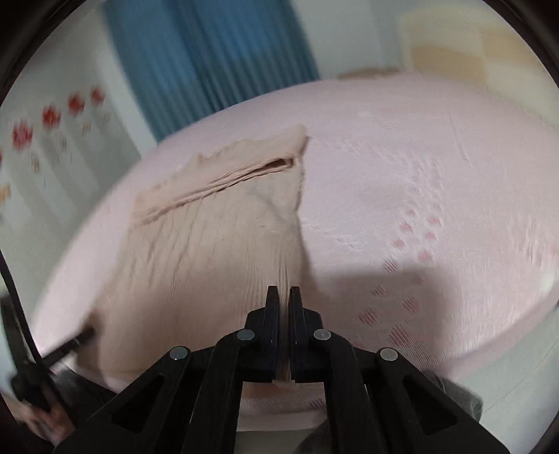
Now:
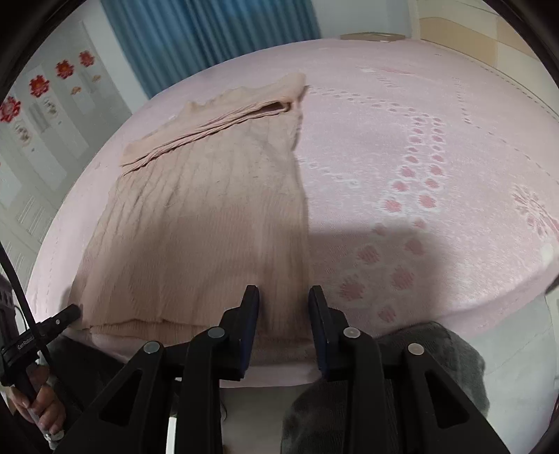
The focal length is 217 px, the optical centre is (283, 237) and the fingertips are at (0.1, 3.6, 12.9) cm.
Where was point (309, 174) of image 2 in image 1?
[312, 237]
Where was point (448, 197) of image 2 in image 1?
[446, 247]
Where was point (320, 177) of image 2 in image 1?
[323, 240]
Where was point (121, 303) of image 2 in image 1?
[137, 355]
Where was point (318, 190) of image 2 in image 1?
[321, 255]
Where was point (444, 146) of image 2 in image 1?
[442, 193]
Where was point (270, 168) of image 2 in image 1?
[273, 229]
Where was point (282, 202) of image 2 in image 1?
[285, 264]
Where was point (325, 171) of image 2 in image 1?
[328, 234]
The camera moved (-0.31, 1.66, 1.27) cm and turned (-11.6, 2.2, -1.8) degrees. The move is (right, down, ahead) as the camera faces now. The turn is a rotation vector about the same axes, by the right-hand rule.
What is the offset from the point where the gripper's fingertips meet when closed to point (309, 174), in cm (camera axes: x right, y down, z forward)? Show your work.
Same point in image 1: (312, 237)
Lens distortion: too large to triangulate
Depth ≈ 19.2 cm
Right of the camera ≈ 2.3 cm
Down from the camera ≈ -5.8 cm
Offset = (right, down, depth) - fingertips = (2.3, -5.8, 19.2) - (0.1, 3.6, 12.9) = (2.2, -9.4, 6.3) cm
Between the fingers? no
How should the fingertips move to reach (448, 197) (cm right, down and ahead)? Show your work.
Same point in image 1: (446, 247)
Lens distortion: too large to triangulate
Depth ≈ 14.2 cm
Right of the camera ≈ 13.9 cm
Down from the camera ≈ -3.4 cm
Offset = (right, down, depth) - fingertips = (13.9, -3.4, 14.2) - (0.1, 3.6, 12.9) = (13.8, -7.0, 1.3) cm
Between the fingers? no
